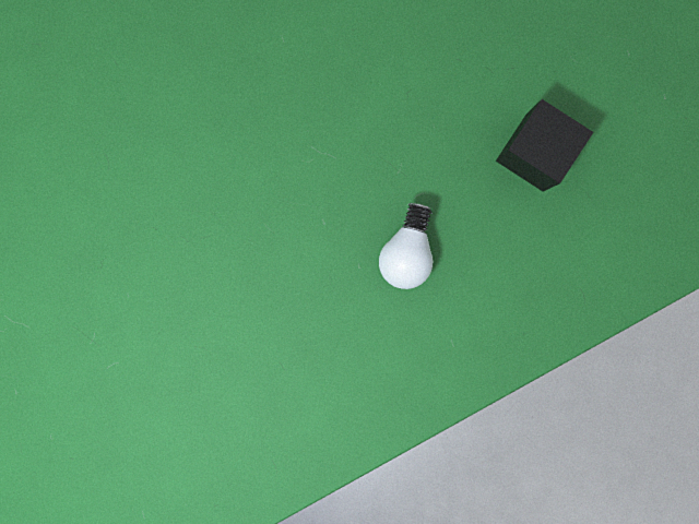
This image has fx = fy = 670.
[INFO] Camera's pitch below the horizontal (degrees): 88
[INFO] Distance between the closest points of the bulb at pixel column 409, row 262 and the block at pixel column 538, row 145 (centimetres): 8.6
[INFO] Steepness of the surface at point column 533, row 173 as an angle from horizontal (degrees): 89
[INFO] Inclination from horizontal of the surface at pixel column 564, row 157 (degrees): 0
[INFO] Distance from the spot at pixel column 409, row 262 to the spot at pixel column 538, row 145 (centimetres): 16.5
